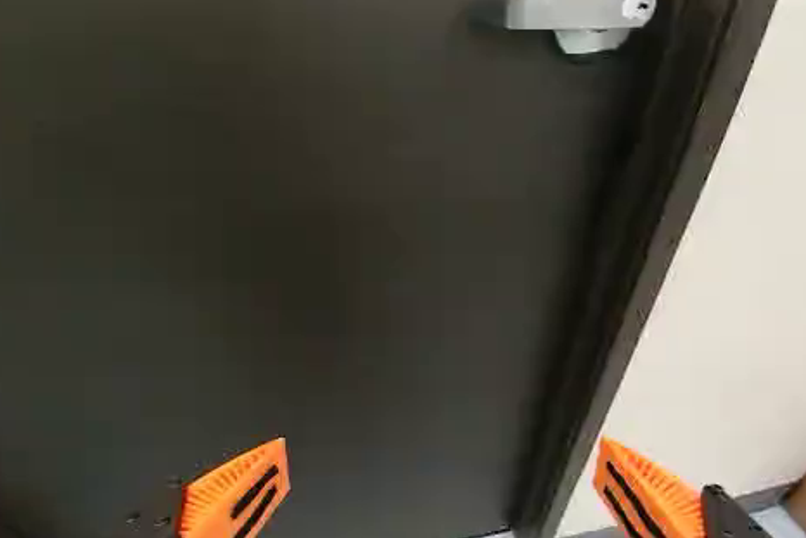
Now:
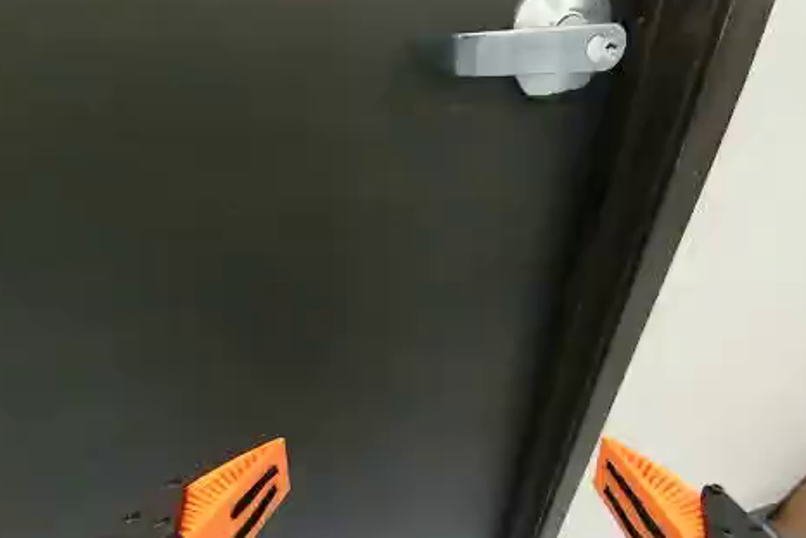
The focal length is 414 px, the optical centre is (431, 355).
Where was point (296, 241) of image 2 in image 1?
[355, 183]
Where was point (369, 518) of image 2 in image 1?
[398, 463]
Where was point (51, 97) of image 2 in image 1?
[165, 43]
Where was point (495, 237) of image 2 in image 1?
[530, 188]
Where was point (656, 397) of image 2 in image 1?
[674, 353]
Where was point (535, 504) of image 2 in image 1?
[554, 459]
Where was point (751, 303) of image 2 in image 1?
[769, 262]
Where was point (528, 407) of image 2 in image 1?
[551, 362]
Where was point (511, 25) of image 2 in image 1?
out of view
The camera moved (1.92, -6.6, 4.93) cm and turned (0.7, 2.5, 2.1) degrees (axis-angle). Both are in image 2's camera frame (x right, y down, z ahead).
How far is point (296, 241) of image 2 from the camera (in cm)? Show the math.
Same point in image 1: (355, 183)
Lens distortion: small
Corrected for the turn = (355, 183) rotated by (-0.7, -2.5, -2.1) degrees = (330, 191)
Parallax in y = 191 − 241 = -50 px
Pixels from centre = 191 − 355 = -164 px
Depth = (focal length × move down − pixels from centre × move ahead) / parallax = (414 × (-6.6) − (-164) × 4.93) / (-50) = (-2732.4 − (-808.52)) / (-50) = -1923.88 / (-50) = 38.5 cm
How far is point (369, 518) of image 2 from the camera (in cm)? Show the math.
Same point in image 1: (398, 463)
Lens distortion: small
Corrected for the turn = (398, 463) rotated by (-0.7, -2.5, -2.1) degrees = (384, 470)
Parallax in y = 470 − 518 = -48 px
Pixels from centre = 470 − 355 = 115 px
Depth = (focal length × move down − pixels from centre × move ahead) / parallax = (414 × (-6.6) − 115 × 4.93) / (-48) = (-2732.4 − 566.95) / (-48) = -3299.35 / (-48) = 68.7 cm
